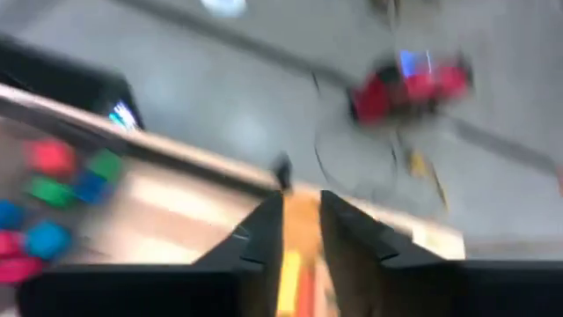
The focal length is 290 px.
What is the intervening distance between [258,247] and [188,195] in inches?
15.37

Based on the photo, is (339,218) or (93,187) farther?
(93,187)

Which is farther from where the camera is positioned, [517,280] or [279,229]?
[279,229]

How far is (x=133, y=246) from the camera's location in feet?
1.250

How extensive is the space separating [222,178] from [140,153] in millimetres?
127

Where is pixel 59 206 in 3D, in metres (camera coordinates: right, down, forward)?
(-0.293, 0.065, 0.375)

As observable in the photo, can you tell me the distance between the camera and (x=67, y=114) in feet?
1.334

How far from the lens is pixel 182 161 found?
0.446 meters

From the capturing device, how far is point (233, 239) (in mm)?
68

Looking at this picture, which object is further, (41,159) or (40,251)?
(41,159)

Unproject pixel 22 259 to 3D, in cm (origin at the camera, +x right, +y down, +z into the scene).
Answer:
(-29.1, 11.5, 31.9)

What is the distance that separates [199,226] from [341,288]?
0.363 meters

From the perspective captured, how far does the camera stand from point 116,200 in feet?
1.318

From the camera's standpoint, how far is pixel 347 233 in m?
0.076

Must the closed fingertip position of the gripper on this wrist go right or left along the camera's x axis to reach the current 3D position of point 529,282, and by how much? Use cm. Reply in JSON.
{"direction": "right", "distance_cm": 2.0}

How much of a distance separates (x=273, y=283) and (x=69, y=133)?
44.4cm

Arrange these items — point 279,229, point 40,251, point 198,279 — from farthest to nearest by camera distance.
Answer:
point 40,251, point 279,229, point 198,279

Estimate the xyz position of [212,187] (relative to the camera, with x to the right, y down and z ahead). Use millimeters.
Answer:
(-106, 46, 443)

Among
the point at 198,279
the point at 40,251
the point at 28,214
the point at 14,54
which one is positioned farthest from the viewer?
the point at 14,54

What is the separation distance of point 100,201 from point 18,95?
0.703ft

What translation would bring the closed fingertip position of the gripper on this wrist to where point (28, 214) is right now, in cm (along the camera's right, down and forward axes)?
(-33.4, 5.4, 25.4)

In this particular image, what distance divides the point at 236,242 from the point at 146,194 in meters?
0.397

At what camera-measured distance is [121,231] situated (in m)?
0.386

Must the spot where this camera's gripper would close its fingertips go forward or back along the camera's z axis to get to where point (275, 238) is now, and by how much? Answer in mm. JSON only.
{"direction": "back", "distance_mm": 35}

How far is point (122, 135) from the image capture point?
1.326ft

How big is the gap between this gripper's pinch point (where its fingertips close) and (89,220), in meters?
0.389

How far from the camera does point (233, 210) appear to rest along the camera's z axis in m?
0.434
